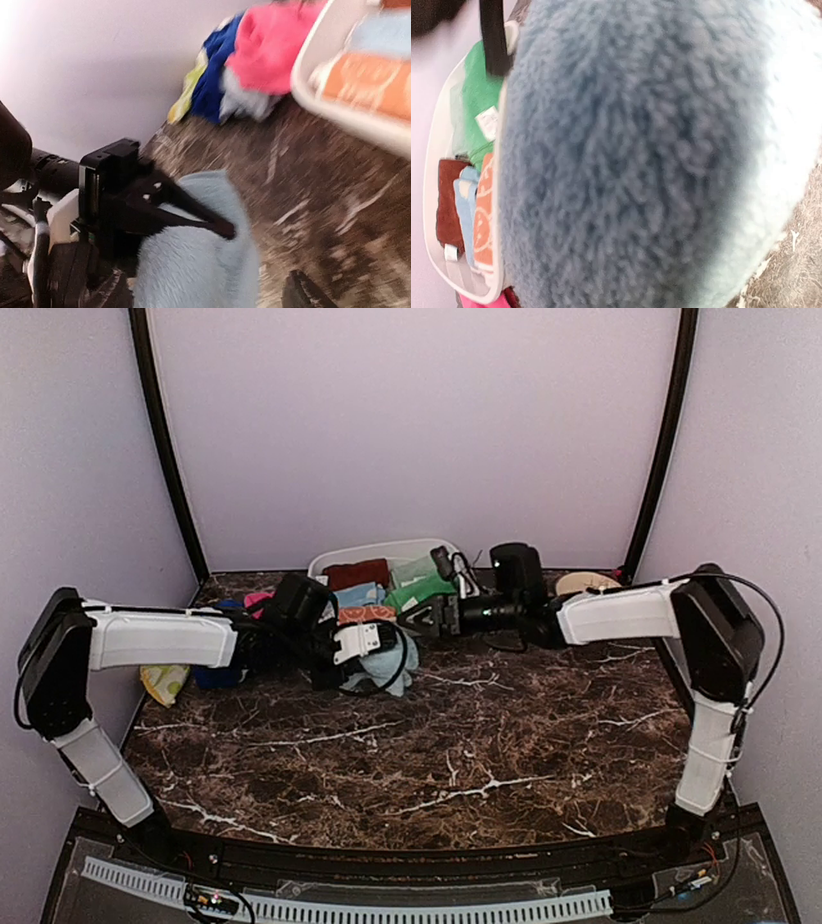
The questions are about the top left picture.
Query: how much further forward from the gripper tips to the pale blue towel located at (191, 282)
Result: 2.1 cm.
